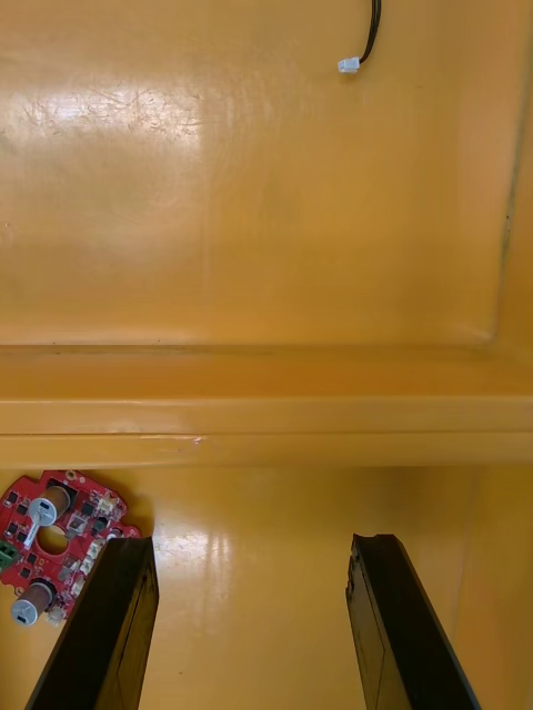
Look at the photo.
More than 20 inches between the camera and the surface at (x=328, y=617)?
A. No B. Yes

A. No

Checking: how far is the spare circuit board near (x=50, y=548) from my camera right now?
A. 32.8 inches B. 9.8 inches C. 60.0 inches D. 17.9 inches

B. 9.8 inches

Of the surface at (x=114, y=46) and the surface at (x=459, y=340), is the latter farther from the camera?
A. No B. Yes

B. Yes

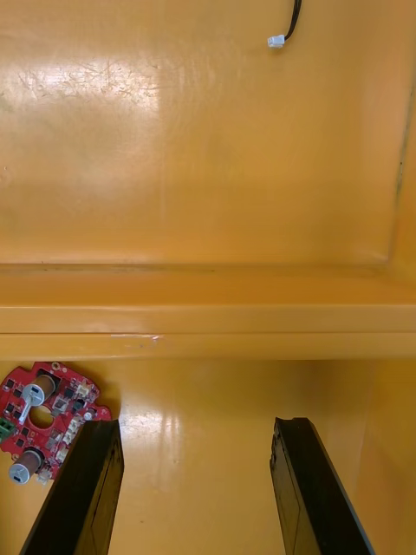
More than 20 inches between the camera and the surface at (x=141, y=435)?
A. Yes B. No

B. No

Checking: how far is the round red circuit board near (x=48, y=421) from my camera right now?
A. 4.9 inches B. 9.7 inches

B. 9.7 inches

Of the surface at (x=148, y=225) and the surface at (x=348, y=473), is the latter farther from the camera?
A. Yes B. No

A. Yes

